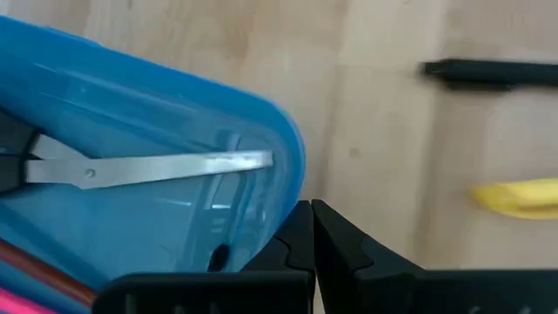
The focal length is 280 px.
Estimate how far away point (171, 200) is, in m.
0.137
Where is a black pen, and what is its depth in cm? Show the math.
Location: (467, 73)
Edges: (489, 88), (490, 61)
Size in pixels = √((490 - 489)² + (88 - 61)²) = 27 px
Physical size ≈ 1.3 cm
Depth = focal length · physical size / size in pixels = 280 · 1.3 / 27 = 13.5 cm
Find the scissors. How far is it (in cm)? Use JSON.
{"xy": [63, 166], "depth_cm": 13.6}
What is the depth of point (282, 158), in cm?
13.4
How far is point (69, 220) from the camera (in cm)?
13.9
